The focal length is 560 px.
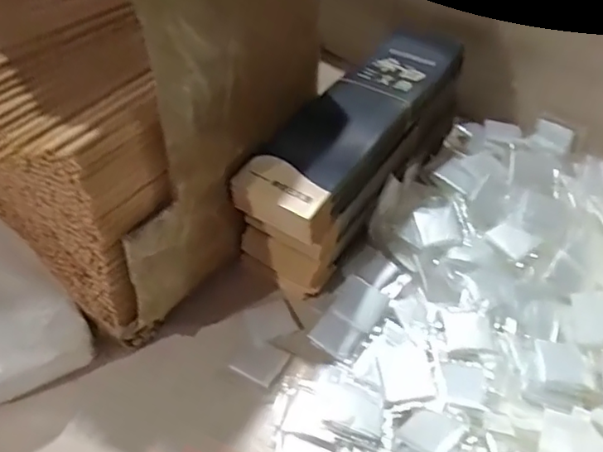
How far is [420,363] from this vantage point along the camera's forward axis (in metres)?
0.441

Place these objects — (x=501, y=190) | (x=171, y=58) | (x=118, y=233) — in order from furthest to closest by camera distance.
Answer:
(x=501, y=190)
(x=118, y=233)
(x=171, y=58)

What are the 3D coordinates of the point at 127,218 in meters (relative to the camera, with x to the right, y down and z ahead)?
(-0.122, -0.006, 0.395)

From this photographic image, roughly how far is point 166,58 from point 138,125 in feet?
0.173

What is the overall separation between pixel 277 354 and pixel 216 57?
248mm

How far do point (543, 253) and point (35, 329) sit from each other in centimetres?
41.8

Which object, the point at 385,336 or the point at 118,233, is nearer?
the point at 118,233

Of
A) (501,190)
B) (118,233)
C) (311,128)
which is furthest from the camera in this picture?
(501,190)

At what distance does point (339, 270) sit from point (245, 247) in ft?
0.285

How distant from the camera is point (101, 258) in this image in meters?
0.398

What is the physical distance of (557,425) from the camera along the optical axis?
1.268ft

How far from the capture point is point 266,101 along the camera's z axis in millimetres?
452

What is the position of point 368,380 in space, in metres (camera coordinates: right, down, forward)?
(0.052, 0.120, 0.437)

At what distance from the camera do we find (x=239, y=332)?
0.496 meters

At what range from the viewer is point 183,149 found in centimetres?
38.9

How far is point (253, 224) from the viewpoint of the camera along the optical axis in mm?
481

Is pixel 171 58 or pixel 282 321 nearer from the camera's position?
pixel 171 58

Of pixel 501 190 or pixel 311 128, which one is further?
pixel 501 190

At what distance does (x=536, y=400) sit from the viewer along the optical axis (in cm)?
40.8

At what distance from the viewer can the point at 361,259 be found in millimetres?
514

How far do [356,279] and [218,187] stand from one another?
15.1 centimetres

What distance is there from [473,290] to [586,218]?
5.08 inches

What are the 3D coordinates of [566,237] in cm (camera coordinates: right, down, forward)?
(23.4, 1.0, 49.4)
